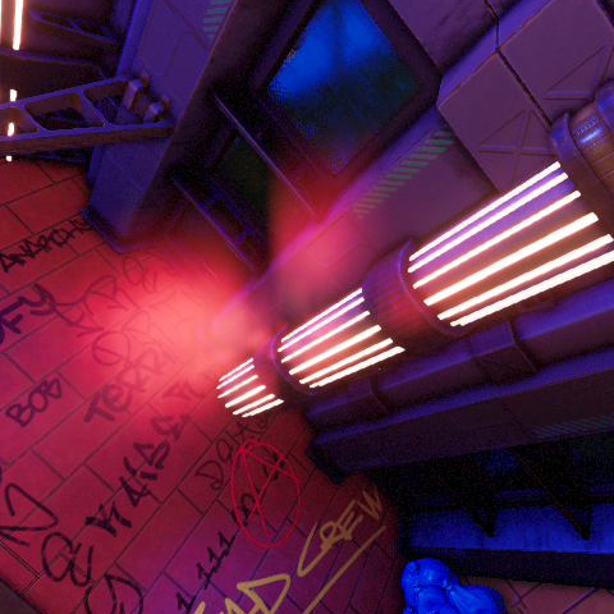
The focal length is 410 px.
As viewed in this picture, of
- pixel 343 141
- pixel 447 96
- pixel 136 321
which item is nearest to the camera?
pixel 447 96

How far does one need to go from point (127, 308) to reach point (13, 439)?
6.73 ft

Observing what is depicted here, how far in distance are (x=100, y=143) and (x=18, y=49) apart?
160 cm

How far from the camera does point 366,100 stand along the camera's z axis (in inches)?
155

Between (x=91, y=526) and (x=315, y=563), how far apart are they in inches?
120

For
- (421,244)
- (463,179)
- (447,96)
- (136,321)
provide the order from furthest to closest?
(136,321), (421,244), (463,179), (447,96)

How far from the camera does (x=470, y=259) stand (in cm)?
295

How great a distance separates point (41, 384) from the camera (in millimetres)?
4354

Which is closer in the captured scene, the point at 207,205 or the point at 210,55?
the point at 210,55

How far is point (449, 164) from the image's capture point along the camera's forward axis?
10.6ft

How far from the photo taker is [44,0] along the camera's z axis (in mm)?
3939

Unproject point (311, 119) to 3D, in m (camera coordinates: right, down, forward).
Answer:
(0.02, -1.84, 4.27)

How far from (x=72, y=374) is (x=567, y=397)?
5.15 m

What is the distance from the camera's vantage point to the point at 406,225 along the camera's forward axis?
362 cm

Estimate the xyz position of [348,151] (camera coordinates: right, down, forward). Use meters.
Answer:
(0.39, -1.52, 4.27)

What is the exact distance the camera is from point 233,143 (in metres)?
4.83

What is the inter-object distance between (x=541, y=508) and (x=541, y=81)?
198 inches

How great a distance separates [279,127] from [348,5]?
3.64 feet

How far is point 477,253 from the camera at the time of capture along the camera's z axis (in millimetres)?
2912

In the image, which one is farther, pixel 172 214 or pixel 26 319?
pixel 172 214

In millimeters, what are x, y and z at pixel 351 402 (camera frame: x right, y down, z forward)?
(578, 1302, 5478)

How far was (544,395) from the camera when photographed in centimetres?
387

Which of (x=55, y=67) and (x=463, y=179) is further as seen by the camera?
(x=55, y=67)
